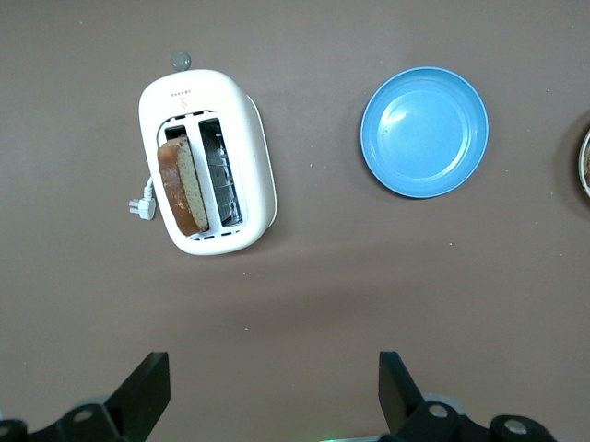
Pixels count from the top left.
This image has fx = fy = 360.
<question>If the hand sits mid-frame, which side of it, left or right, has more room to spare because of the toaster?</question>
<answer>right</answer>
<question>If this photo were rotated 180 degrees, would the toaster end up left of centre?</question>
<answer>no</answer>
